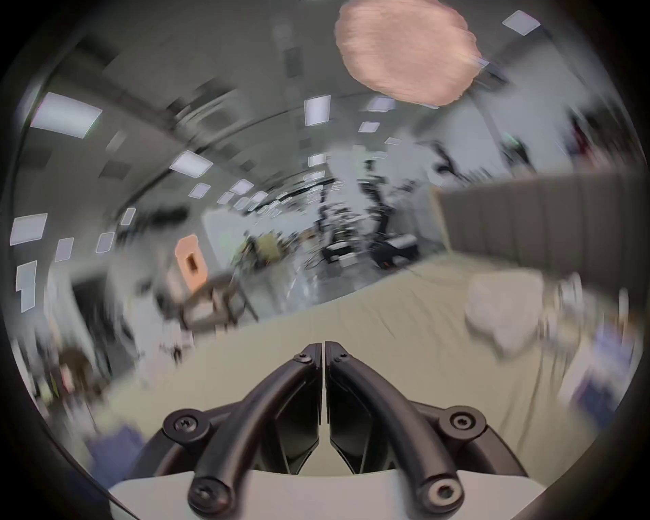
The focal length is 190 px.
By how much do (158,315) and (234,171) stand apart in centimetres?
644.7

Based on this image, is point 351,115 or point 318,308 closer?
point 318,308

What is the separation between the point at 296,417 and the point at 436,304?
67.0 centimetres

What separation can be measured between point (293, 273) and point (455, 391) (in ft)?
14.848

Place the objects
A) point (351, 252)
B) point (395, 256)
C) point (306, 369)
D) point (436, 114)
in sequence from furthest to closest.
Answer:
point (436, 114) → point (351, 252) → point (395, 256) → point (306, 369)

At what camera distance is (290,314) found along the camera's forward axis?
0.976 metres

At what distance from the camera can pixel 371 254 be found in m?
2.632

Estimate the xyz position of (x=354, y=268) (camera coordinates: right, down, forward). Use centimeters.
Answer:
(49.8, 13.6, 320.5)

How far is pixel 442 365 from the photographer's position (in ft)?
1.164

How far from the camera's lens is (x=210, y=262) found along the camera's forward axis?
6.551 meters

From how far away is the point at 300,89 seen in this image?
4.245 m

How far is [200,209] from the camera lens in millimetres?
6283

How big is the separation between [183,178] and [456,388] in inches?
335.20

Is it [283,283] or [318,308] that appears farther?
[283,283]

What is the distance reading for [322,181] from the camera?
25.164ft

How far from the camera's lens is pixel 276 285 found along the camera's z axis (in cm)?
419.6

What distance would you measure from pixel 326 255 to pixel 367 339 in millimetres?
3608

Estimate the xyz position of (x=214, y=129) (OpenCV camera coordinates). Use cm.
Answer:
(-199.6, -235.9, 260.2)

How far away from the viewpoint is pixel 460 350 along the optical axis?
0.367 meters

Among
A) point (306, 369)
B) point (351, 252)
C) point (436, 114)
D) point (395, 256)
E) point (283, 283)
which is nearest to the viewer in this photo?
point (306, 369)

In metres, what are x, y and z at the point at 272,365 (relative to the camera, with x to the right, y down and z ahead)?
(-0.176, 0.354, 0.572)

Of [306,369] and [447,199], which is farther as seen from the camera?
[447,199]

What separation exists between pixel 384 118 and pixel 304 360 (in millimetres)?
8740
